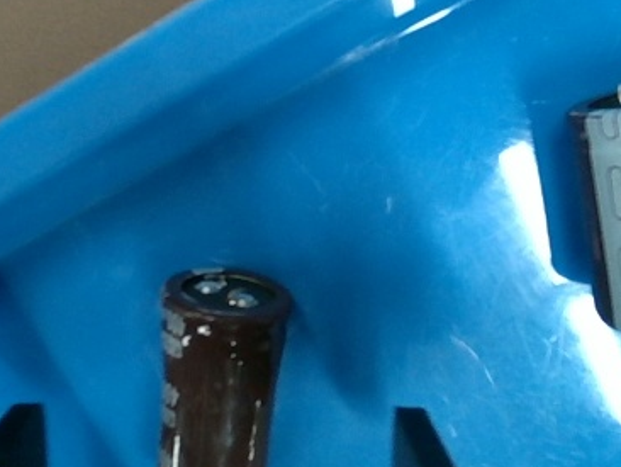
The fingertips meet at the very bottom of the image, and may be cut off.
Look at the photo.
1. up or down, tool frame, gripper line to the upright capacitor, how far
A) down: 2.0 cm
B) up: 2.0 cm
B) up: 2.0 cm
